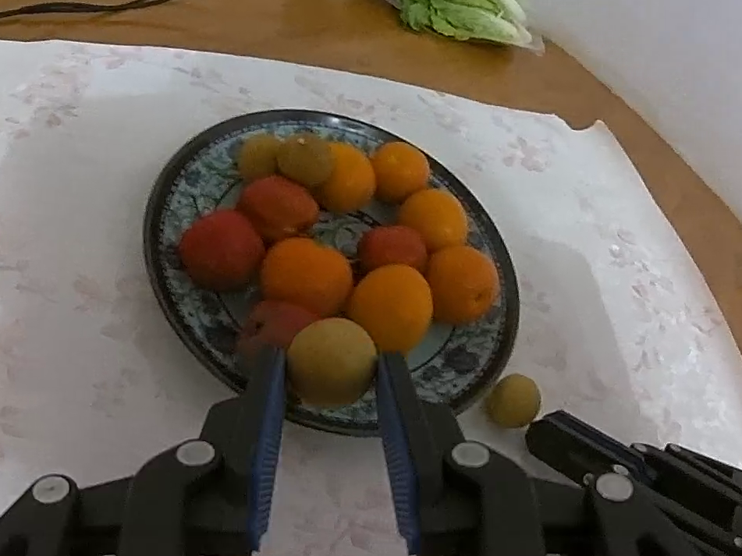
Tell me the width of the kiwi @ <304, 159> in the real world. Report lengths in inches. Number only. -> 1.0
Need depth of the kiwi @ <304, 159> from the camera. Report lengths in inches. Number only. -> 8.0
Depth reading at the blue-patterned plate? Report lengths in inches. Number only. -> 7.8
